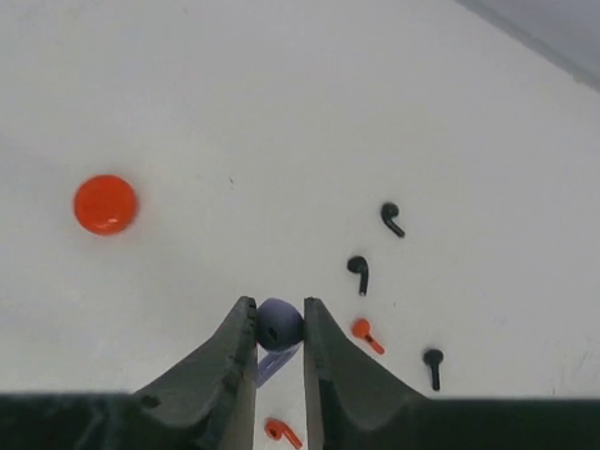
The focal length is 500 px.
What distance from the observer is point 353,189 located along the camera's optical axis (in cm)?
43.8

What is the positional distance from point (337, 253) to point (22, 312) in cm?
25.3

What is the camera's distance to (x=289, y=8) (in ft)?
1.595

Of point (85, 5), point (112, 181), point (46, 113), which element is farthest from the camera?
point (85, 5)

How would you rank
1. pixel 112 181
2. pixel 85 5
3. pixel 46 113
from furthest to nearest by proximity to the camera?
pixel 85 5 > pixel 46 113 > pixel 112 181

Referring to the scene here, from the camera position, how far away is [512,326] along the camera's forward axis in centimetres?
41.9

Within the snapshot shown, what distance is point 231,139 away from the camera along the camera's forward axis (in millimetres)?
438

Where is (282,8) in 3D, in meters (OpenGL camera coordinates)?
(-0.017, 0.207, -0.485)

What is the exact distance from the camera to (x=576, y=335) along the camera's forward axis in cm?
42.4

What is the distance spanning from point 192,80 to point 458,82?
249 millimetres

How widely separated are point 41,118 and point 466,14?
1.358 feet

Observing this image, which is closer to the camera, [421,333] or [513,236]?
[421,333]

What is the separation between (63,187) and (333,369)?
37.9cm

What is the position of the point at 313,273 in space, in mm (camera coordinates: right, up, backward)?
(11, -40, -411)

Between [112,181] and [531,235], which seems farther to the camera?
[531,235]

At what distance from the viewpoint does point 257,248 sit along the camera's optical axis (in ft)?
1.351

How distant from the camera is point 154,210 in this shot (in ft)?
1.346

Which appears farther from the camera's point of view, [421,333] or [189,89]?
[189,89]

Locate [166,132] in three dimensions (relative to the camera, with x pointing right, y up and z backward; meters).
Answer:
(-0.116, 0.079, -0.432)

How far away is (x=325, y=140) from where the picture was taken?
1.472 feet

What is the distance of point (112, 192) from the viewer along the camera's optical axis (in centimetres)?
39.4

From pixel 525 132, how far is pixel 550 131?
2.7 centimetres

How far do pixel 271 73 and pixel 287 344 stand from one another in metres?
0.366
